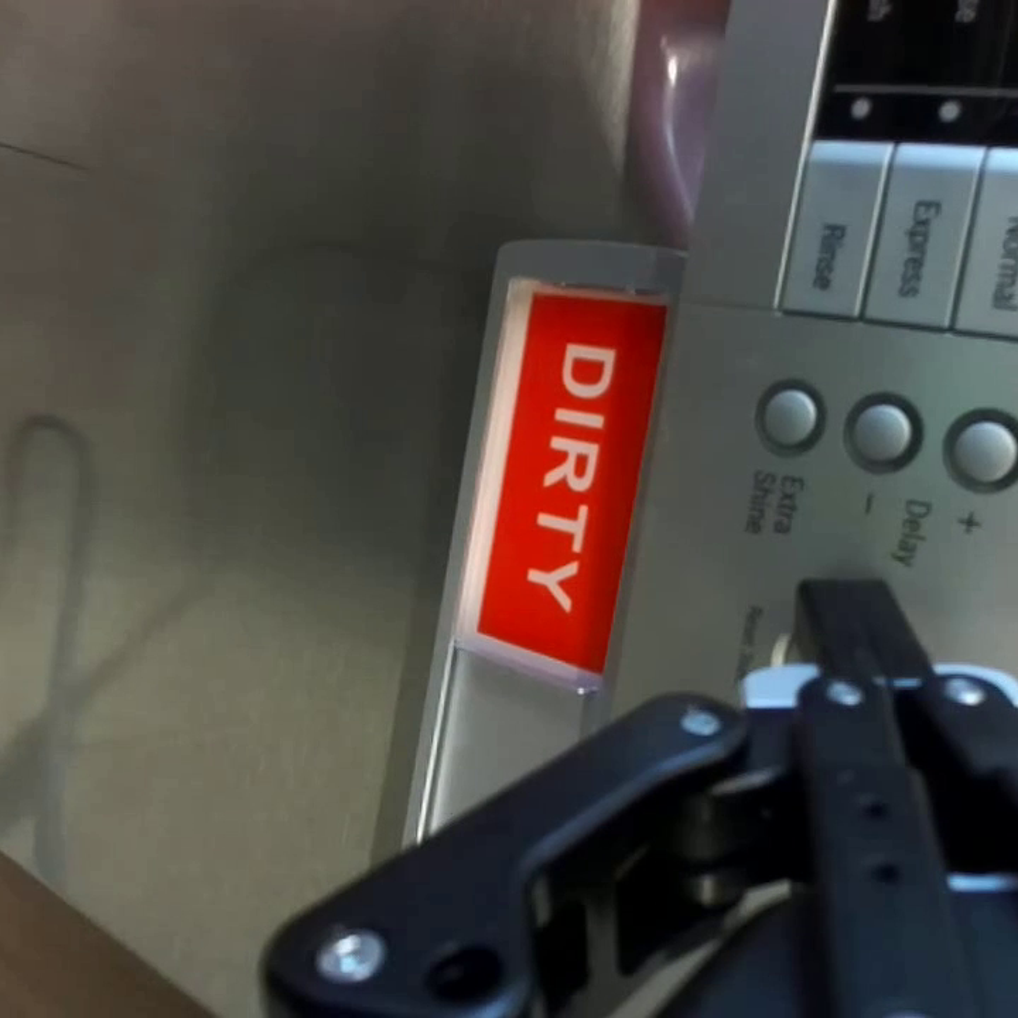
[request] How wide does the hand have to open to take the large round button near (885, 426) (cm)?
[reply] 1.2 cm
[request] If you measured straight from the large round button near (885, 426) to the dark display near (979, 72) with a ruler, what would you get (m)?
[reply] 0.060 m
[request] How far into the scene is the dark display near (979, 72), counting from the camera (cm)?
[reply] 17.0 cm
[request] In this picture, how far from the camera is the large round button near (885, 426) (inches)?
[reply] 6.9 in
